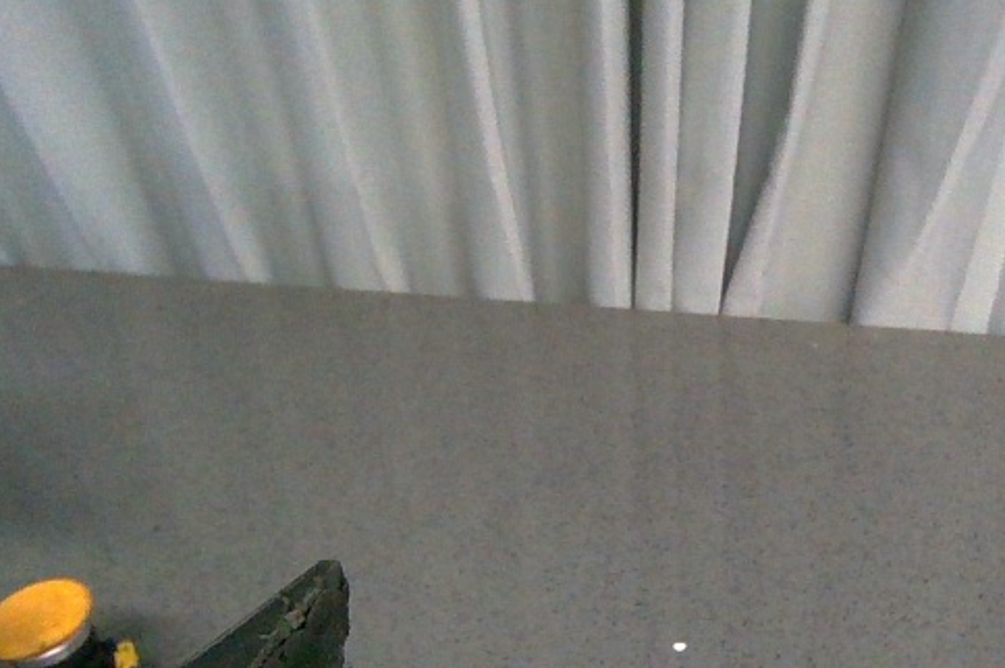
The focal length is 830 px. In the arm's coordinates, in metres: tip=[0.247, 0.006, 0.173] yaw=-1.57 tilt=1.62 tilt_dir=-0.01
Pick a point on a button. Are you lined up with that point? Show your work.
Button: at (42, 625)
Spot straight below the gripper: below the picture
Gap right in the picture ≈ -0.236 m
Gap up in the picture ≈ 0.164 m
Picture right, in the arm's axes = (cos(yaw), sin(yaw)) = (cos(-1.57), sin(-1.57)) = (0.001, -1.000)
Picture up, in the arm's axes = (-sin(yaw), cos(yaw)) = (1.000, 0.001)
Move = gap right × picture right + gap up × picture up = -0.236 × (0.001, -1.000) + 0.164 × (1.000, 0.001) = (0.164, 0.236) m
Goal = tip + move = (0.247, 0.006) + (0.164, 0.236) = (0.411, 0.242) m
Distance to move = √(0.164² + 0.236²) = 0.287 m
Lined up (within 0.02 m)? 0.287 ≥ 0.02, so no
